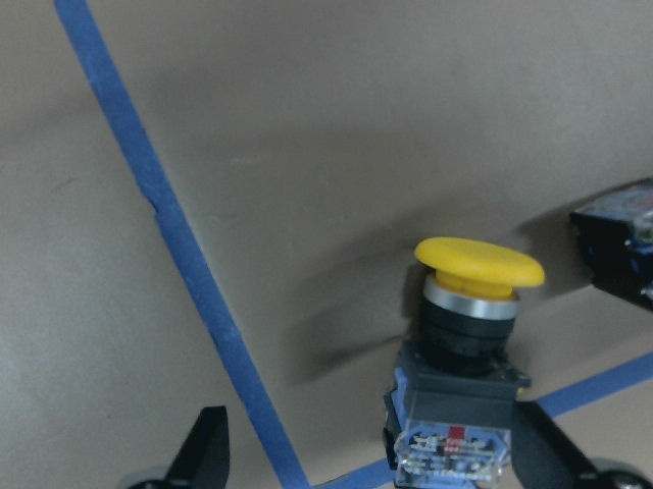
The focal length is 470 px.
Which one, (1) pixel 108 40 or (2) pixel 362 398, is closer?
(1) pixel 108 40

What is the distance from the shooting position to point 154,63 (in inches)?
6.14

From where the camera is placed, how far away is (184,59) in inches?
6.15

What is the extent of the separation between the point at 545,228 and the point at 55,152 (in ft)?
0.561

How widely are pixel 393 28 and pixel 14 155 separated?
0.440 ft

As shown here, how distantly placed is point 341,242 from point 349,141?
0.035m

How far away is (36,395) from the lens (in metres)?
0.172

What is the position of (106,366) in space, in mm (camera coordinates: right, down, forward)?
(-81, 43, 171)

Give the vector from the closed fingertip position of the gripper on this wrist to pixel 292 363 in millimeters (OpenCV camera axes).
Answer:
(-26, -15, 12)

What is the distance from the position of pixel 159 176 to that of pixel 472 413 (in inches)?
4.99

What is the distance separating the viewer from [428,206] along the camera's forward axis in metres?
0.165

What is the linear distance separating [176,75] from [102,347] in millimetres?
99

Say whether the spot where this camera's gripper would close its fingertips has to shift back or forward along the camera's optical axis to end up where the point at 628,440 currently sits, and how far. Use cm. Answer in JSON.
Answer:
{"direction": "forward", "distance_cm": 2.1}

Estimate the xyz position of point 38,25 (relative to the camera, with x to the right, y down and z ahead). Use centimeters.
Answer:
(-9.5, -7.2, 15.4)

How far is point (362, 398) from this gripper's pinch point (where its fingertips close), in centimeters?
1.5

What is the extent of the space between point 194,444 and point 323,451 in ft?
0.228

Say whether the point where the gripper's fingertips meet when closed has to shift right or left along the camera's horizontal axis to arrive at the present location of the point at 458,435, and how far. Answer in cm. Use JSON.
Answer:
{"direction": "right", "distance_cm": 2.7}

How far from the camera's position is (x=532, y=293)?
0.171 metres

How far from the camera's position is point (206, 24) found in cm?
15.5

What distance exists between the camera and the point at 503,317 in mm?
142

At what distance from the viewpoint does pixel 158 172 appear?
0.161 metres

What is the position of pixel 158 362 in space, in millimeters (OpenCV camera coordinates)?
(-62, 42, 171)

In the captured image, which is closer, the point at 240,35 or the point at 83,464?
the point at 240,35

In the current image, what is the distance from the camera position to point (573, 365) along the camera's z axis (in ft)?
0.576
